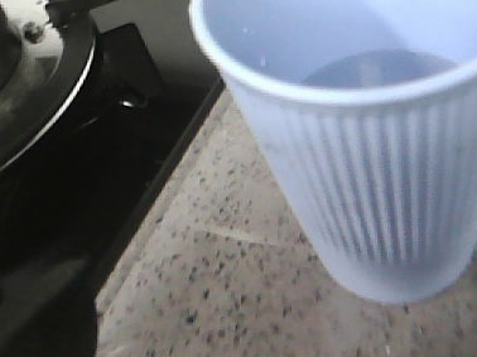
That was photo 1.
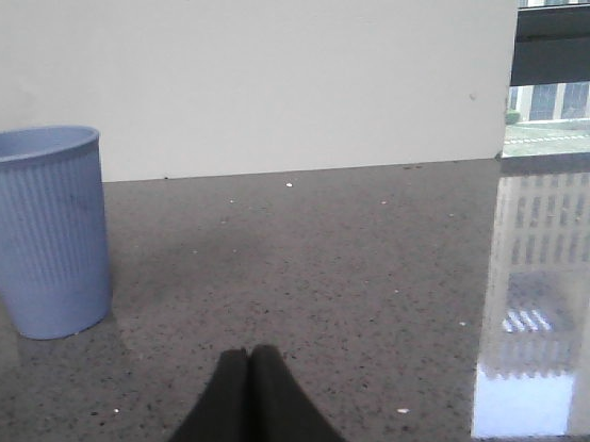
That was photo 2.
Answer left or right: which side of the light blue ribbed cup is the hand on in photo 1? left
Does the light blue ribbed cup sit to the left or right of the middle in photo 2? left
